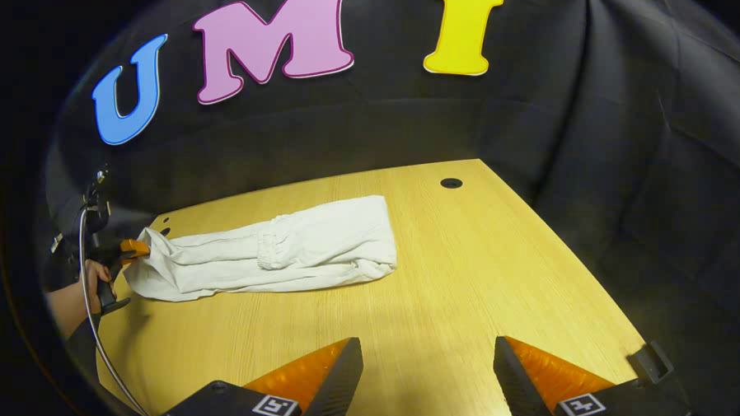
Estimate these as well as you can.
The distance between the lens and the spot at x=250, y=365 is 30 cm.
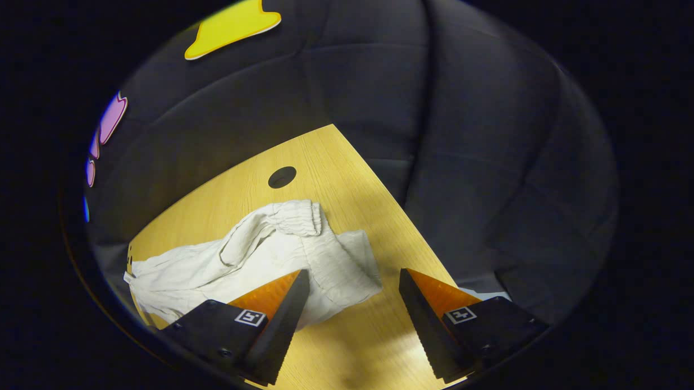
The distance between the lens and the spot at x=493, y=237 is 35 cm.
